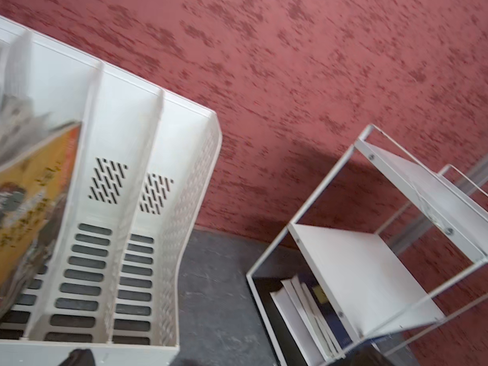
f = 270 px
which way must the bookshelf at [382, 304] travel sideways to end up centred in the photo? Answer: Left
Which horizontal direction does the white perforated file organizer at [97, 300] take toward the bookshelf at [382, 304] in this image, right or left? Answer: Right
